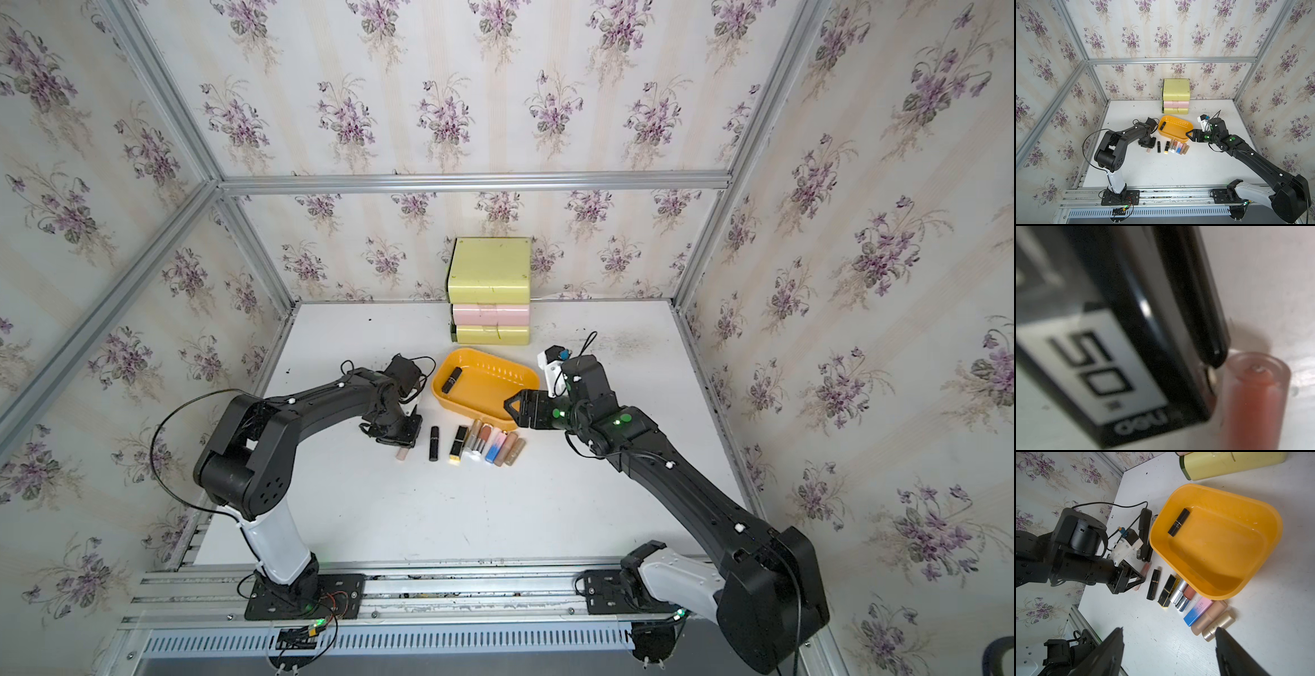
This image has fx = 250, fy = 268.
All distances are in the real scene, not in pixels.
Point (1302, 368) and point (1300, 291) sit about 23mm from each other.
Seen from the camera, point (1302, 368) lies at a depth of 72mm.
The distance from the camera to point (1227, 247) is 64mm.
